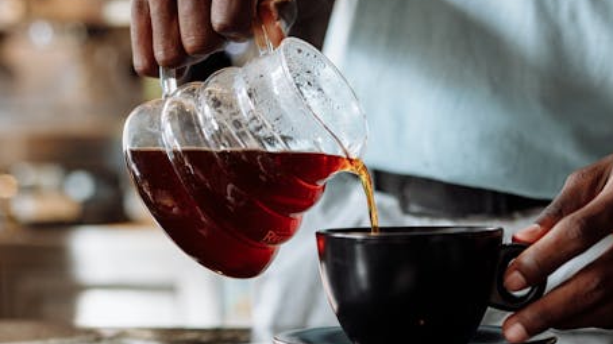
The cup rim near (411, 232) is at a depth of 925 millimeters.
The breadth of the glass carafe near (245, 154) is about 123 millimeters.
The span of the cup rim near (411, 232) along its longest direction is 94 millimeters.
